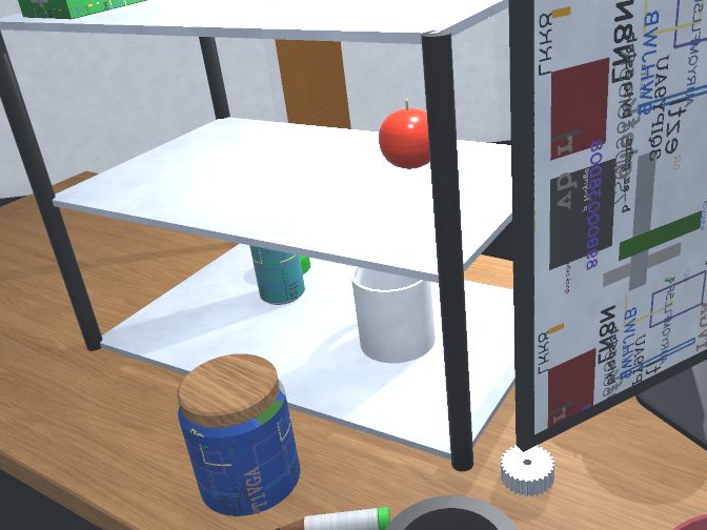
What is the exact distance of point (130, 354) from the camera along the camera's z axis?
0.82 m

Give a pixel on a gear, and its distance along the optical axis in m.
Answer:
[527,470], 0.582 m

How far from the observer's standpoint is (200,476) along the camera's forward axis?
23.22 inches

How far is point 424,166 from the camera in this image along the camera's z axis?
732mm

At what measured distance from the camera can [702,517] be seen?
50.8 centimetres

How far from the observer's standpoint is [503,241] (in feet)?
8.84

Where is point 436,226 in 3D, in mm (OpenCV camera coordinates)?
(57, -26, 513)

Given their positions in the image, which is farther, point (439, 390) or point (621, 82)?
point (439, 390)

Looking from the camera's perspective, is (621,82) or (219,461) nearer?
(621,82)

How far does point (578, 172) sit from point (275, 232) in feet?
0.96

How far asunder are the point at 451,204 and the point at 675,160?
14.3 centimetres

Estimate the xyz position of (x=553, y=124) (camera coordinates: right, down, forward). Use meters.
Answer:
(0.107, -0.075, 0.395)

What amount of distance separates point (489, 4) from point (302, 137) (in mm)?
367

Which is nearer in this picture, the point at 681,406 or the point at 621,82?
the point at 621,82

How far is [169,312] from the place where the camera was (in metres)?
0.88

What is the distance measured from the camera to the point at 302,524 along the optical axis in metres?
0.57

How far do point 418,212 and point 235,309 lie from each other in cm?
31.6

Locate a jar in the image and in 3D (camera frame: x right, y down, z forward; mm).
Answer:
(238, 434), at (-84, 124, 556)

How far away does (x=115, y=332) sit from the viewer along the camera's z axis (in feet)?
2.82

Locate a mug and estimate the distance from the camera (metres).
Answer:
[392, 316], 0.717 metres
